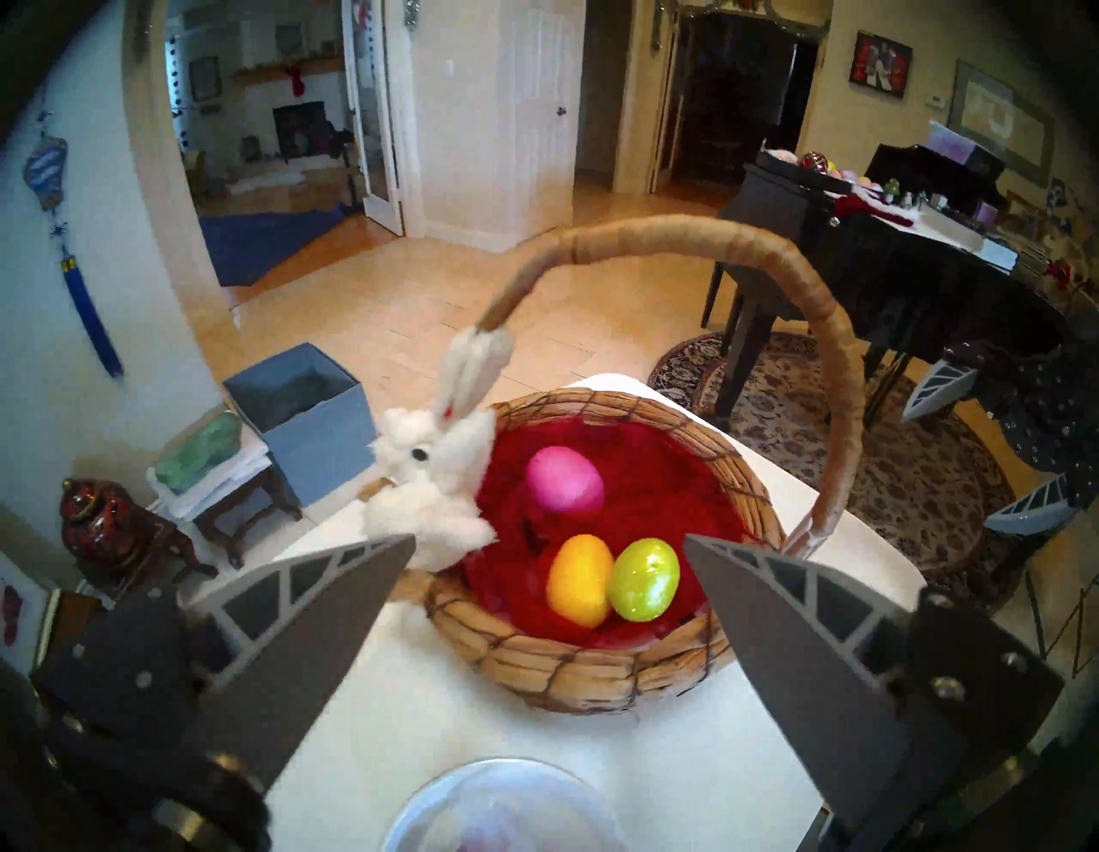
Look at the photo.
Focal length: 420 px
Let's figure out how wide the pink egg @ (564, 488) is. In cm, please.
Approximately 4.8 centimeters
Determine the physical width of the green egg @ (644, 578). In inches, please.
Approximately 1.3 inches
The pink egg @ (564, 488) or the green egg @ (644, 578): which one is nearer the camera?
The green egg
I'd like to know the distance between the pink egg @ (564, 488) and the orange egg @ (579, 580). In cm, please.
Approximately 5.6 centimeters
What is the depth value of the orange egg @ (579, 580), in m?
Approximately 0.224 meters
